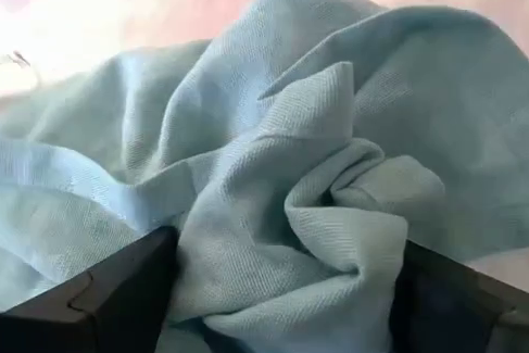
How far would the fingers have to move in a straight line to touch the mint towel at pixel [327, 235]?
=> 3 centimetres.
